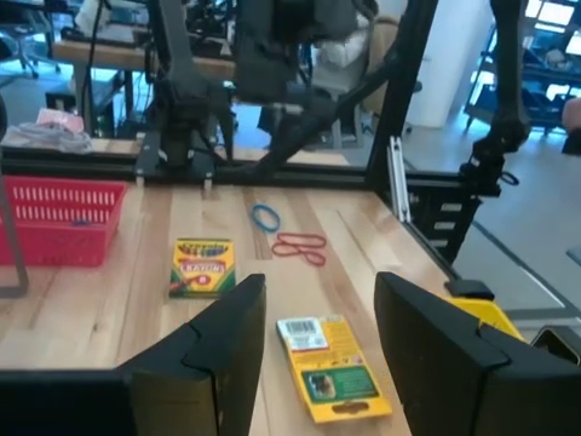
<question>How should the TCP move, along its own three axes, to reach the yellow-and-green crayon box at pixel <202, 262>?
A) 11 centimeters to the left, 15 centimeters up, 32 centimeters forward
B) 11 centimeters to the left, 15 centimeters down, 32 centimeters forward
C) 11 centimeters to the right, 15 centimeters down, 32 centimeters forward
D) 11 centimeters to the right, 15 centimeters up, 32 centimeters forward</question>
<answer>B</answer>
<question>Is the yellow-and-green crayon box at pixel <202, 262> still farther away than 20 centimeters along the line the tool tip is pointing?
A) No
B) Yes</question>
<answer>B</answer>
